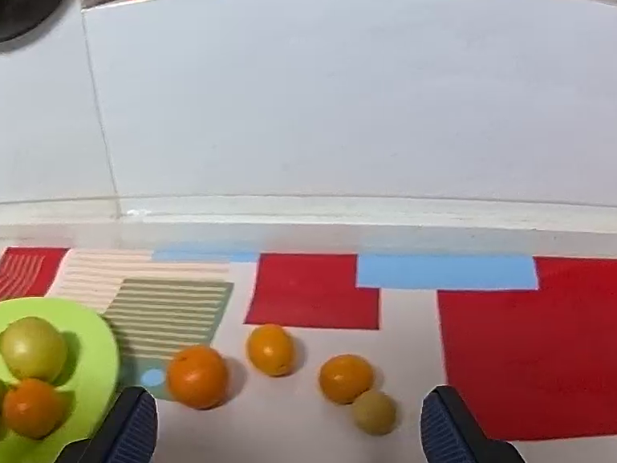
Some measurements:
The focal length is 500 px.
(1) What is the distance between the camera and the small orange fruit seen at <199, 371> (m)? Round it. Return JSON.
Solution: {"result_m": 0.30}
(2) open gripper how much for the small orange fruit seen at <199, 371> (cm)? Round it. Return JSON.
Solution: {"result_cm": 4}
